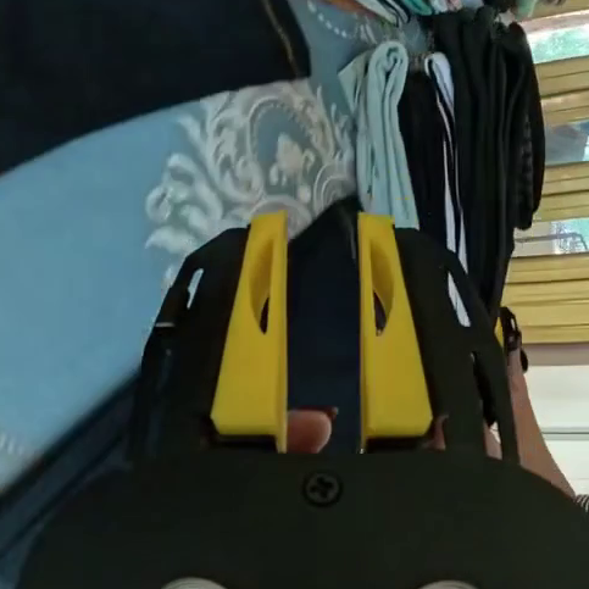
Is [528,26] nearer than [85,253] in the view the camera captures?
No

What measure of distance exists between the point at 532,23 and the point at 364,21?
1258 mm

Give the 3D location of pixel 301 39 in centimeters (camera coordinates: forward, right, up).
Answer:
(33.8, 0.4, 30.3)

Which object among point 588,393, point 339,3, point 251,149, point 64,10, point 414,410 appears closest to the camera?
point 414,410

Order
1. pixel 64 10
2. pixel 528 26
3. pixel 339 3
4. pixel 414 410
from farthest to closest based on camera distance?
pixel 528 26, pixel 339 3, pixel 64 10, pixel 414 410

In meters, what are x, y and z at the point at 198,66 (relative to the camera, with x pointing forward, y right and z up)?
(0.256, -0.091, 0.199)

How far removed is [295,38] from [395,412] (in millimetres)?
416

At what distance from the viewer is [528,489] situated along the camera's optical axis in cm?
4.9

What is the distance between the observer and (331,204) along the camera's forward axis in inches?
15.47

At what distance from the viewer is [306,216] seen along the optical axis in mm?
365

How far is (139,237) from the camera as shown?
0.765 ft

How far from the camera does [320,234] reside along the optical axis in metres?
0.380

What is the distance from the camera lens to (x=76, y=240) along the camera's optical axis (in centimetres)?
20.1

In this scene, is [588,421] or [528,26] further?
[588,421]

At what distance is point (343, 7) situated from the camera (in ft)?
1.385

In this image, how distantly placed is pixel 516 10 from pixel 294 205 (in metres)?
1.128

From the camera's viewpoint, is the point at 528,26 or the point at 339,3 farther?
the point at 528,26

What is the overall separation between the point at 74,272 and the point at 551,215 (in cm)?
189.8

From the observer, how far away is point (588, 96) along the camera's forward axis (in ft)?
3.238

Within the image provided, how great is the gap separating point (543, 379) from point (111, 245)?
2522 millimetres

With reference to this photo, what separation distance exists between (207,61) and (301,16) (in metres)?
0.207

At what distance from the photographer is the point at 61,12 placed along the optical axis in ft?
0.539

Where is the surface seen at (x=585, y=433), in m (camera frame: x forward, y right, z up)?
(1.923, 2.131, -1.171)
